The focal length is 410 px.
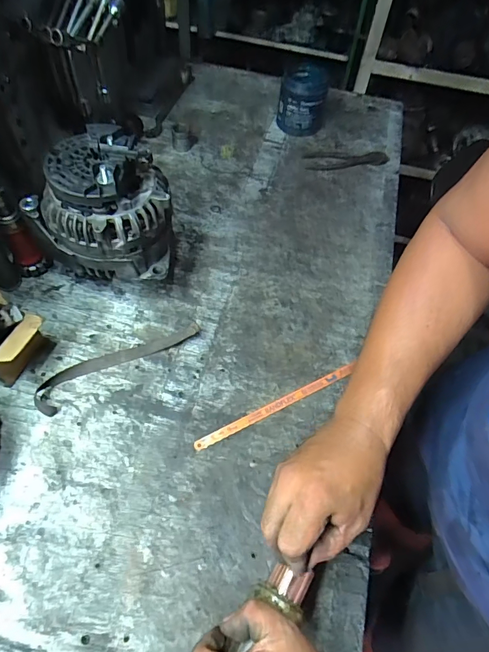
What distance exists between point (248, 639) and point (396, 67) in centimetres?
145.7

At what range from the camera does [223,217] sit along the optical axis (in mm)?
711

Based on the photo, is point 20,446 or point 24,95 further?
point 24,95

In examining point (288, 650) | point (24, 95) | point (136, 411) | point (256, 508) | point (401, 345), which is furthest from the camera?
point (24, 95)

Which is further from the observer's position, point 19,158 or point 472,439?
point 19,158

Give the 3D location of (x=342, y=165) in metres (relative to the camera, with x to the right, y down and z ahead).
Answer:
(0.193, -0.316, 0.805)

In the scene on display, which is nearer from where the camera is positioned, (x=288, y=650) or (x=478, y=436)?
(x=288, y=650)

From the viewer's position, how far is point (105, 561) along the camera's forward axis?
42.0cm

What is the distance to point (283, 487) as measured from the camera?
34.9 cm

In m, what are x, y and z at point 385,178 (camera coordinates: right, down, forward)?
(0.273, -0.288, 0.794)

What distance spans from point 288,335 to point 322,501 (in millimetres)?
287

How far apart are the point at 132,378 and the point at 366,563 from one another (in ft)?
1.136

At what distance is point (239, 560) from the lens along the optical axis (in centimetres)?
42.8

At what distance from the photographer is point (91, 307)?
23.09 inches

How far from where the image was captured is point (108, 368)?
1.763 ft

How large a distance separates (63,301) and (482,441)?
54.7 cm

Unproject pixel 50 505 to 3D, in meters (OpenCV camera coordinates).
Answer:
(-0.211, 0.195, 0.444)

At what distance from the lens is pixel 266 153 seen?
2.678 ft

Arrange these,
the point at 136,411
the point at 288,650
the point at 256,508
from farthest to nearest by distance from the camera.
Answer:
the point at 136,411 > the point at 256,508 > the point at 288,650

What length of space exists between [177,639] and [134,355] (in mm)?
316

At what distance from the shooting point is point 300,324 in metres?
0.595

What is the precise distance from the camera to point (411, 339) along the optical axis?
0.390m

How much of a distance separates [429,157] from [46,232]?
1.537 metres
